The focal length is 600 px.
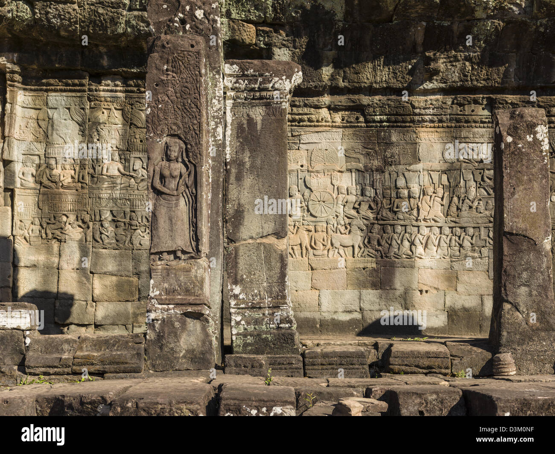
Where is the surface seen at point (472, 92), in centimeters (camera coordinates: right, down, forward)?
(338, -232, 1045)

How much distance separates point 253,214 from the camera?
717 cm

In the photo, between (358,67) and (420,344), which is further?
(358,67)

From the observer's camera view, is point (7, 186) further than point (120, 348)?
Yes

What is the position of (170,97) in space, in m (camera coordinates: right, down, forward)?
(-1.15, -1.39, 6.48)

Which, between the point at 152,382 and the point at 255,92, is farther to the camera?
the point at 255,92

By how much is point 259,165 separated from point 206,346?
2.25 meters

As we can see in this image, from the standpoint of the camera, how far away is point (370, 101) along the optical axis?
33.9 ft

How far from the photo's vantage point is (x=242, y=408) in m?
4.82

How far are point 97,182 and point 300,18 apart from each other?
4.33m

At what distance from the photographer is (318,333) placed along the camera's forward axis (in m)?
10.0

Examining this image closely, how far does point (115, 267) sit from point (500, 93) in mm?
7201

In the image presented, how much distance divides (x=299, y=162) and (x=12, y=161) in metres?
4.76

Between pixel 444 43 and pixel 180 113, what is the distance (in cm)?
562

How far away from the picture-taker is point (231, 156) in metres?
7.27

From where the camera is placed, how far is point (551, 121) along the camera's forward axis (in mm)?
10328

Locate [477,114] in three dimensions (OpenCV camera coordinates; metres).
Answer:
(3.44, -1.94, 10.38)

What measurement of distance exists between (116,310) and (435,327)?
17.4 ft

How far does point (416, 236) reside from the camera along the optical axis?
10266mm

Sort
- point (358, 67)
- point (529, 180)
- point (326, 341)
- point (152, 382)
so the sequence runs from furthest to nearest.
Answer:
point (358, 67)
point (326, 341)
point (529, 180)
point (152, 382)

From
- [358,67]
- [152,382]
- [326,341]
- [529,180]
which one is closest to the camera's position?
[152,382]

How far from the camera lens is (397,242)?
1026cm

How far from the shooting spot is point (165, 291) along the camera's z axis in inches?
250
